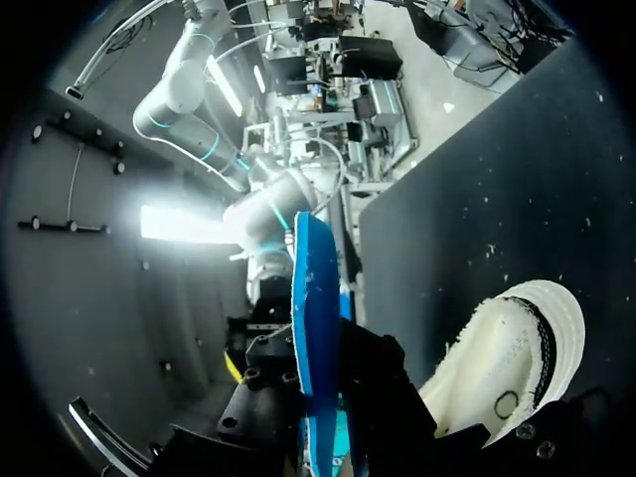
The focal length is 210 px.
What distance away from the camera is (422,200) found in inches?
9.26

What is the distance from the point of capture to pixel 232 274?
13.301ft

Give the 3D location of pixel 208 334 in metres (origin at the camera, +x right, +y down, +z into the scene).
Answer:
(-2.041, 1.608, 3.078)

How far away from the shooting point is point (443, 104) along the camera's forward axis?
0.947m

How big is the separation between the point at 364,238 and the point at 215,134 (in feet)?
1.715

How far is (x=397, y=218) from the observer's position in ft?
1.096

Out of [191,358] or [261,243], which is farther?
[191,358]

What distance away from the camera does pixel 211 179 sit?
3.232m

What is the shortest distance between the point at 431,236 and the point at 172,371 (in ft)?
11.551

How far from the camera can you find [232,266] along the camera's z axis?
13.335 ft

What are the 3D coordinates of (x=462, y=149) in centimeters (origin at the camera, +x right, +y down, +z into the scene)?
(12.1, -8.2, 14.0)

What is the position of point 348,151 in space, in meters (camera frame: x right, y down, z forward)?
(0.387, -1.424, 3.014)

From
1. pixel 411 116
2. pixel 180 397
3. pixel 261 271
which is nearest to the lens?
pixel 261 271

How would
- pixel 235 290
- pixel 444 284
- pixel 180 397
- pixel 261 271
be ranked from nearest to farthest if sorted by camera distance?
pixel 444 284, pixel 261 271, pixel 180 397, pixel 235 290

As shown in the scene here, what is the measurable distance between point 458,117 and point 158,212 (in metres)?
2.459

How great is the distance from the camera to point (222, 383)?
295.2 centimetres

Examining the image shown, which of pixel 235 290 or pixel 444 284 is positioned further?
pixel 235 290

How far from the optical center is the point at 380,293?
477 mm

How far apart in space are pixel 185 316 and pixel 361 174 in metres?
3.526

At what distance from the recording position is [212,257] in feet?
11.263

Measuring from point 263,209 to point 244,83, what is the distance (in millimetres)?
5413

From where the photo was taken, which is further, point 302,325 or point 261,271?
point 261,271

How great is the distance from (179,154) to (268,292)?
3264 mm
